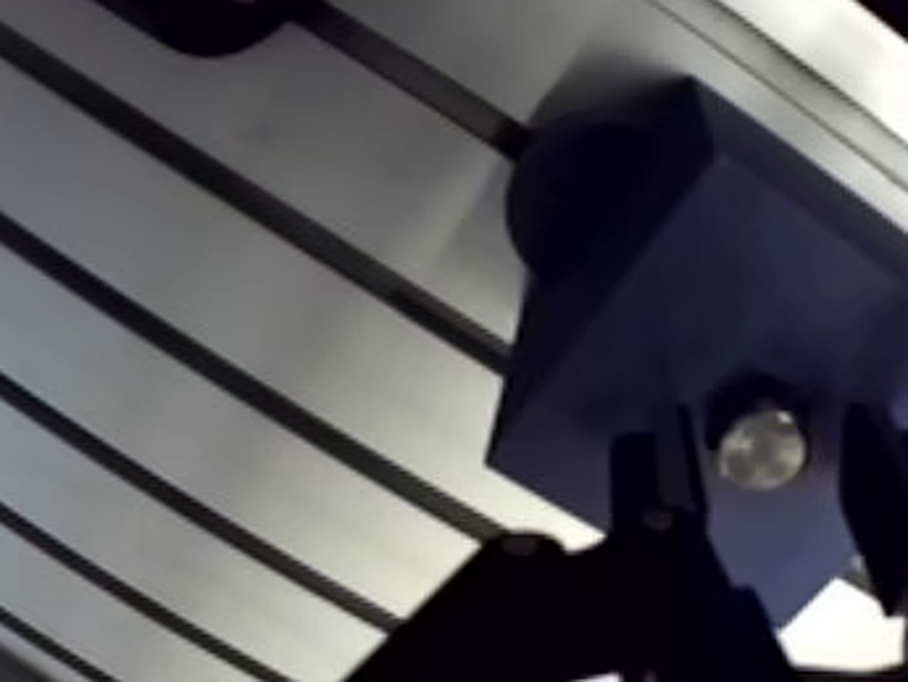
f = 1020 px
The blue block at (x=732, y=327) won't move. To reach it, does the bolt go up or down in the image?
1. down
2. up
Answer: 2
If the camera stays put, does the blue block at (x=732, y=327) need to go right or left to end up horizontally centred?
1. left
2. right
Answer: 1
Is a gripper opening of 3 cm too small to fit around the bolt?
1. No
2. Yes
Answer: 1
